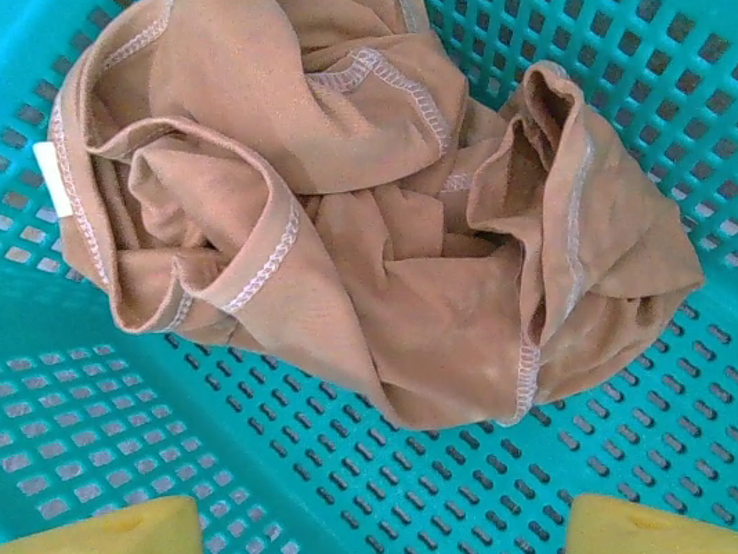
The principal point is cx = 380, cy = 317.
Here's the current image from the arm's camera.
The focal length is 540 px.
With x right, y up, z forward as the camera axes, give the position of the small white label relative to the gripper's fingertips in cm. [-11.5, 9.2, 8.9]
